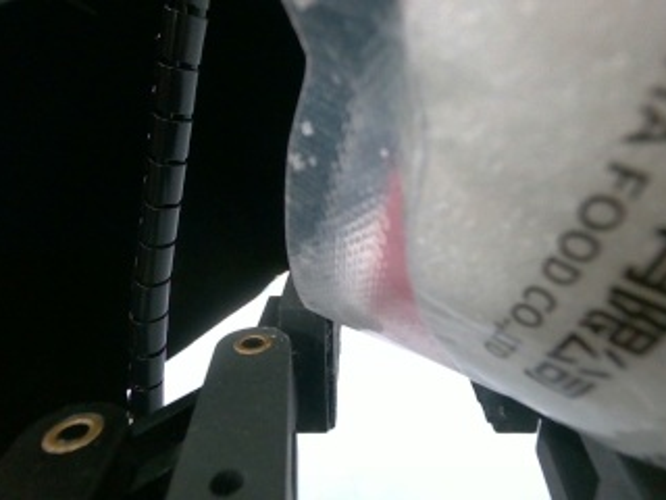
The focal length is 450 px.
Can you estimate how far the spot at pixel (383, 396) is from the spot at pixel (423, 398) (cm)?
Roughly 2.7 cm.

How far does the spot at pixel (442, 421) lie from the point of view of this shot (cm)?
Roughly 26.5 cm.

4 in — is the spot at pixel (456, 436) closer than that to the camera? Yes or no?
No.

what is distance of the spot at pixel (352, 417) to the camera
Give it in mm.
Roughly 293 mm.

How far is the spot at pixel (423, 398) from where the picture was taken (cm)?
Roughly 28.2 cm.

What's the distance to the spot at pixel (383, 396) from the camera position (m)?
Roughly 0.295 m.

